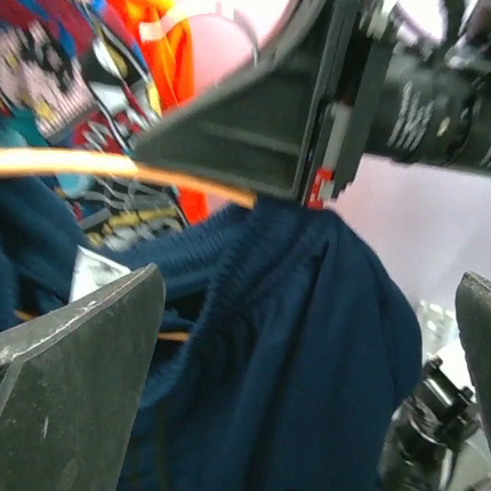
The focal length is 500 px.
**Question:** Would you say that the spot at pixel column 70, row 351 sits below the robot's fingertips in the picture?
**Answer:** Yes.

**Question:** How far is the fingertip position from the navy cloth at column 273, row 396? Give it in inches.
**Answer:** 7.1 inches.

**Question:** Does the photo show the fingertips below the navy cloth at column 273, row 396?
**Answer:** No.

